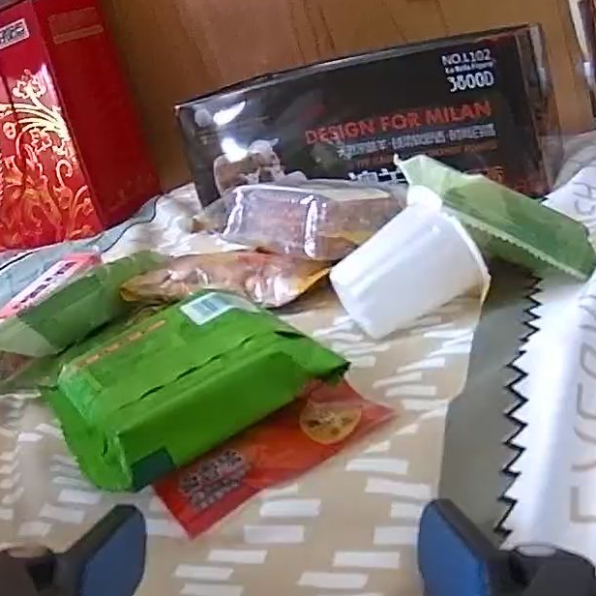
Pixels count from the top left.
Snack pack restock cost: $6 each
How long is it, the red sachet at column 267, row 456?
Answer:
Approximately 0.065 m
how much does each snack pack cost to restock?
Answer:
$6 each
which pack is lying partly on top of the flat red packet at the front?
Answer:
the bright green one
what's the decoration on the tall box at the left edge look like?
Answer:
It has shiny gold swirling floral shapes on it.
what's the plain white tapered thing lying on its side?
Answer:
a plastic cup
